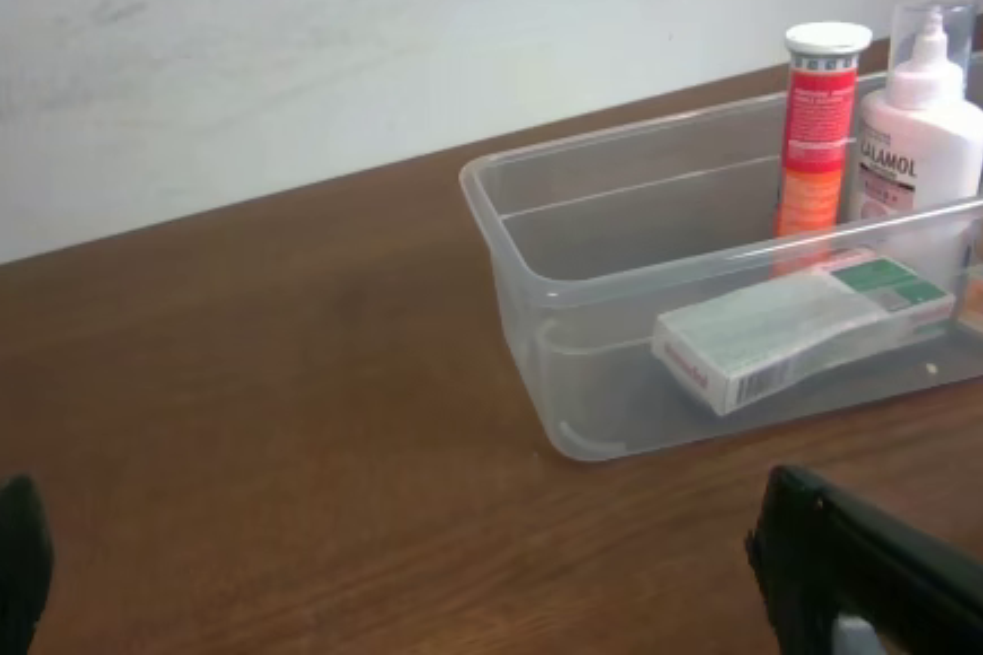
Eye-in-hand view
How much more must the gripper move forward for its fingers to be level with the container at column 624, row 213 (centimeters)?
about 29.5 centimeters

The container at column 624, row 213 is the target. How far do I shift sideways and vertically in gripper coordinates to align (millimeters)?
117 millimeters to the right; 85 millimeters down

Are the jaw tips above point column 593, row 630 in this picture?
yes

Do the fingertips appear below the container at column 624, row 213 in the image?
yes

